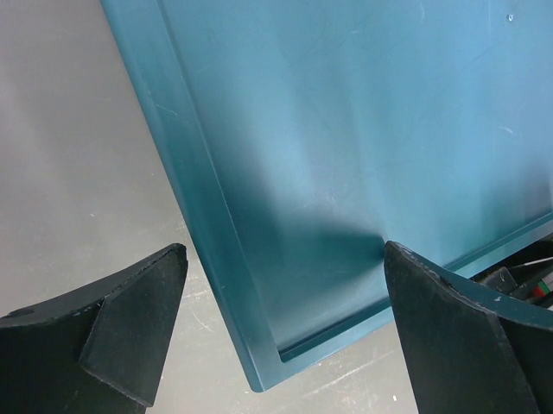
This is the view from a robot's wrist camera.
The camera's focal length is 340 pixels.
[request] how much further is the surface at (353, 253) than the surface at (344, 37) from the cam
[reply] about 2.0 cm
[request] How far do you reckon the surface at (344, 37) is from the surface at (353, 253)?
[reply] about 8.2 cm
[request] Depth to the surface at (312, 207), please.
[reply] about 12.7 cm
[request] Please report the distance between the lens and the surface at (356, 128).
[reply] about 12.8 cm
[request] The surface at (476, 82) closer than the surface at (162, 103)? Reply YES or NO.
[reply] NO
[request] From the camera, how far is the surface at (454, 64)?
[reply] about 13.9 cm
